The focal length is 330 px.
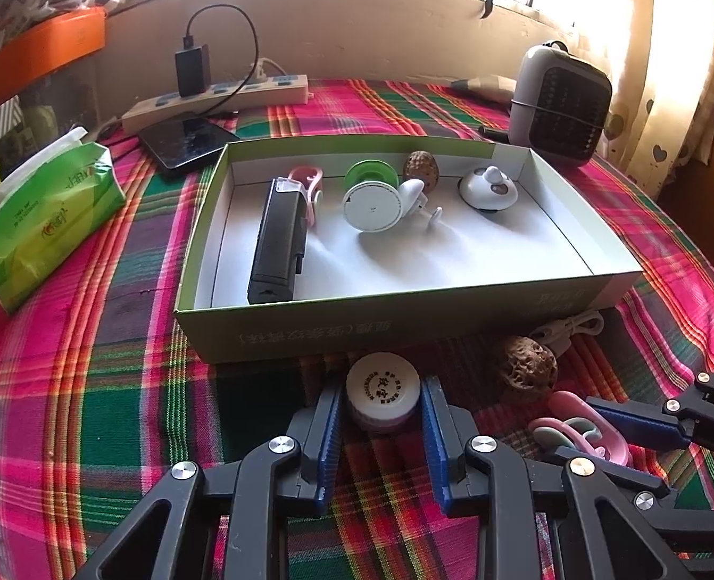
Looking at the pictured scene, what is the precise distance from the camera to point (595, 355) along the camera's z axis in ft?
0.472

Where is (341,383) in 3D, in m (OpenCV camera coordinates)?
(-0.006, 0.033, 0.112)

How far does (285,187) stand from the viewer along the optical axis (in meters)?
0.157

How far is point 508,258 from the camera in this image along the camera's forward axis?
187mm

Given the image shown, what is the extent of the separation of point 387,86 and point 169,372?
505 mm

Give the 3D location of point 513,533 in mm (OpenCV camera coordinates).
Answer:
(29, 47, 45)

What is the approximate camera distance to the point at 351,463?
10.9 cm

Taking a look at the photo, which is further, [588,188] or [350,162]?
[588,188]

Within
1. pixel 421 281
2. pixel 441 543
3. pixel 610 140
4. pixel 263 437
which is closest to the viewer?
pixel 441 543

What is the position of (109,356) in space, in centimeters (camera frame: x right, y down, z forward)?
(-12.4, 3.2, 12.7)

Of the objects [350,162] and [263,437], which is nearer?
[263,437]

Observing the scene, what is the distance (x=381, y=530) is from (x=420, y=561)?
1.9 centimetres

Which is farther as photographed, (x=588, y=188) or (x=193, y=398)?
(x=588, y=188)

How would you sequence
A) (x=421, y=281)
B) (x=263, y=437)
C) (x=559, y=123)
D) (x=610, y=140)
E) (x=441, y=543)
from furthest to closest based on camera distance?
(x=610, y=140)
(x=559, y=123)
(x=421, y=281)
(x=263, y=437)
(x=441, y=543)

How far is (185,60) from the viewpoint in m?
0.292

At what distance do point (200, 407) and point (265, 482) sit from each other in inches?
2.71

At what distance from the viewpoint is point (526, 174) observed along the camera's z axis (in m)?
0.242

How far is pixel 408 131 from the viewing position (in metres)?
0.312

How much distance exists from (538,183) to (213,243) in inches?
9.53

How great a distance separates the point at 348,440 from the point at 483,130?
36.4 centimetres

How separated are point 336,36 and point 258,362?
1.782 ft

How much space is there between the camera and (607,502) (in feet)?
0.148

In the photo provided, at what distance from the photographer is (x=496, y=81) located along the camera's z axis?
1.372 feet
